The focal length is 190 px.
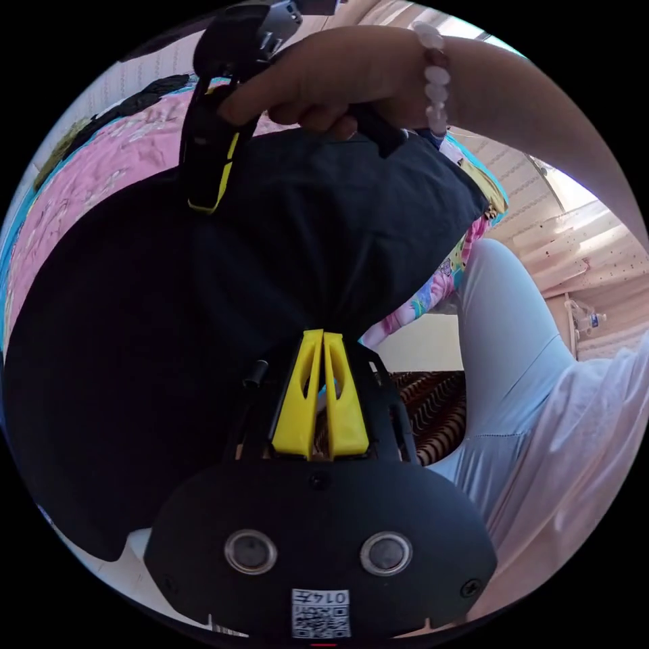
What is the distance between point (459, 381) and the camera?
34.5cm

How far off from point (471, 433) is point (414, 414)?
15.9 centimetres

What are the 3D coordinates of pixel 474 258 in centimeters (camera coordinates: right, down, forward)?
(33.5, -16.6, 34.0)

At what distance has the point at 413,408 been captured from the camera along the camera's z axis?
0.377m

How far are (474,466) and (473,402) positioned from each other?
11.0 cm

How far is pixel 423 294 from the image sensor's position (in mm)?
286

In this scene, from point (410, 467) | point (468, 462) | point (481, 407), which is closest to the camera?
point (410, 467)

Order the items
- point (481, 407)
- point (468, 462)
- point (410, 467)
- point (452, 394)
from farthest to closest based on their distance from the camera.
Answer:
1. point (452, 394)
2. point (481, 407)
3. point (468, 462)
4. point (410, 467)

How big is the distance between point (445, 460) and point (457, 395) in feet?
0.525

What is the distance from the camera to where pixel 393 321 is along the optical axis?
24.7cm

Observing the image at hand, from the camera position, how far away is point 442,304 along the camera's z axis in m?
0.448

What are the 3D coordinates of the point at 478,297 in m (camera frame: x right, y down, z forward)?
(0.298, -0.067, 0.304)

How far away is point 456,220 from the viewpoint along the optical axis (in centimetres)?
25.5

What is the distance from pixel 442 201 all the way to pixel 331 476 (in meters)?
0.387

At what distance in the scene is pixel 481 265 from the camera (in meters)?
0.322

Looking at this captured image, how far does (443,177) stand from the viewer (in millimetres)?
270

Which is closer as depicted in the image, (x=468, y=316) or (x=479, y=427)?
(x=479, y=427)

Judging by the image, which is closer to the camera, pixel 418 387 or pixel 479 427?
pixel 479 427

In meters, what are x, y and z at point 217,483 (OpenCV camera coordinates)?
(-0.034, 0.047, 0.042)

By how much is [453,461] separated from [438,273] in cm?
32.3

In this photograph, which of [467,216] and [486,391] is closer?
[486,391]

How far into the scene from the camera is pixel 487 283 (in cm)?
29.5

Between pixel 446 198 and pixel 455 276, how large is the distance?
175 mm
